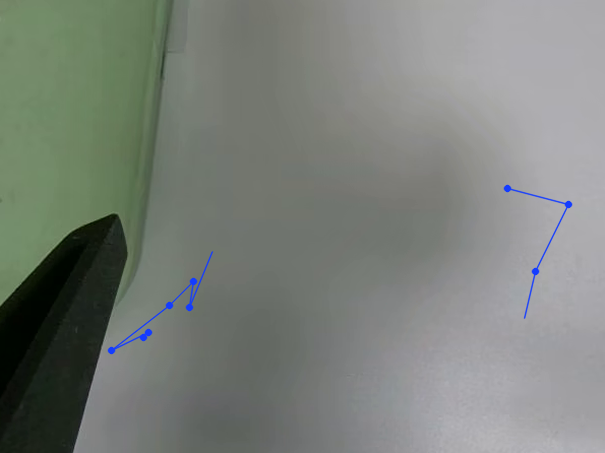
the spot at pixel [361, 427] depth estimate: 9.2 inches.
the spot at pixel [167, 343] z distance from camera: 9.7 inches.
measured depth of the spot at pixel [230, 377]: 9.5 inches.
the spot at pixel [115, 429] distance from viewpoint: 9.7 inches.
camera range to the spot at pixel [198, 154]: 9.8 inches.
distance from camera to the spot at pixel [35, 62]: 10.1 inches.
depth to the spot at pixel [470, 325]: 9.1 inches.
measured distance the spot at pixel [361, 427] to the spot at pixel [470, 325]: 2.1 inches.
